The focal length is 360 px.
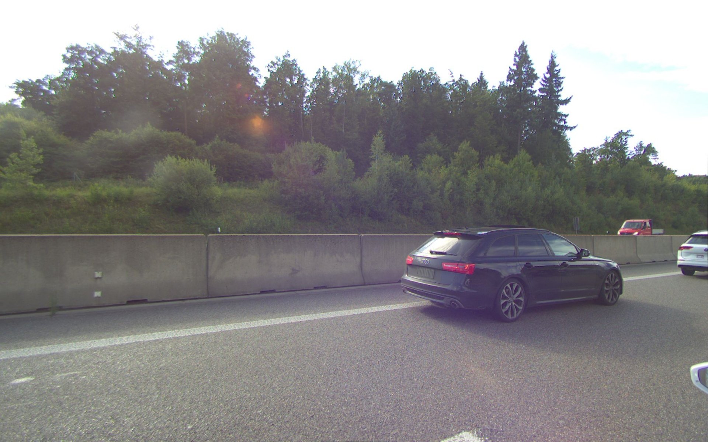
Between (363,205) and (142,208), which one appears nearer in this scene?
(142,208)

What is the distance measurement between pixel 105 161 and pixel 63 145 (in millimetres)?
3414

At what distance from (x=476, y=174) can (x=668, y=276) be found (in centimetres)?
3715

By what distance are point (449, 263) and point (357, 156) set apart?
5516 cm

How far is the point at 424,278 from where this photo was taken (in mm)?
5752

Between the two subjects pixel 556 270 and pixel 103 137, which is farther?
pixel 103 137

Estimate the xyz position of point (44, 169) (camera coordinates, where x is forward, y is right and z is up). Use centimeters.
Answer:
(2911, -2500, 413)

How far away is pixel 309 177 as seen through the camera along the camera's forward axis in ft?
104

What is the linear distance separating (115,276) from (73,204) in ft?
75.7

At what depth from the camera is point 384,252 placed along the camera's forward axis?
30.3 feet

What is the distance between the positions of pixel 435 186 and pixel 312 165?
16.2 m

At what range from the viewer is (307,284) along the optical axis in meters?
7.96

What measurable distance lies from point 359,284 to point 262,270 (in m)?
2.28

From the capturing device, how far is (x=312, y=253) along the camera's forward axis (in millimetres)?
8228

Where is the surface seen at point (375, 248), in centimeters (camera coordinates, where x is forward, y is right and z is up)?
(909, 48, -61)

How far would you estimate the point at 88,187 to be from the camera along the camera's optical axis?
2519 centimetres

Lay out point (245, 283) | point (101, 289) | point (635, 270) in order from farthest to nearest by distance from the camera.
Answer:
point (635, 270) > point (245, 283) > point (101, 289)

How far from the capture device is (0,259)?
18.4ft

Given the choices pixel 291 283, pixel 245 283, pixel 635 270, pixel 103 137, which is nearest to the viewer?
pixel 245 283

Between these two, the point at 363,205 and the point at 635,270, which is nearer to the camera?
the point at 635,270

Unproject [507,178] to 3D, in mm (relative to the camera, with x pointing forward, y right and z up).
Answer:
(50894, 21080, 6038)

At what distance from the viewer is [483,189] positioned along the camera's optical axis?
47617mm

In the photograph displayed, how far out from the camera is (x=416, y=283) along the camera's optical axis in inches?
224
